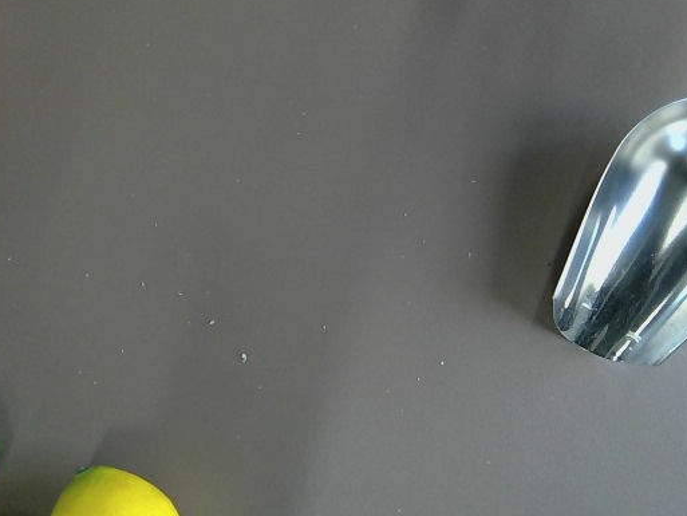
distance camera to the point at (46,322) (millimeters): 369
the point at (193,125) camera range (millimeters): 367
lens-to-point at (490,59) distance (millimeters): 358
distance from the point at (303,449) to the point at (193,125) (millimeters): 199
